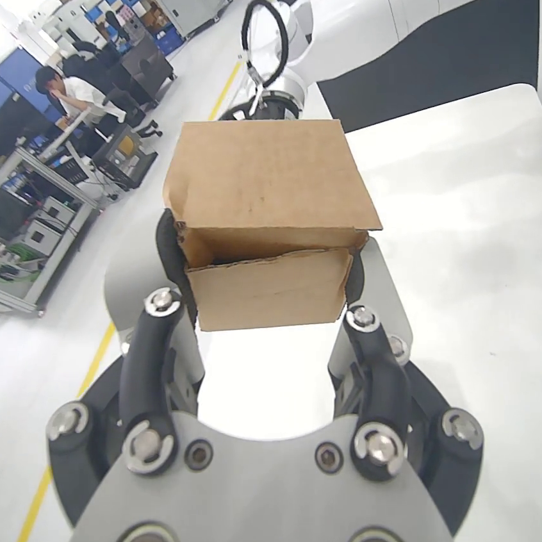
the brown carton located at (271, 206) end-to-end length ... 10.1 cm
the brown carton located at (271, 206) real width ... 7.2 cm
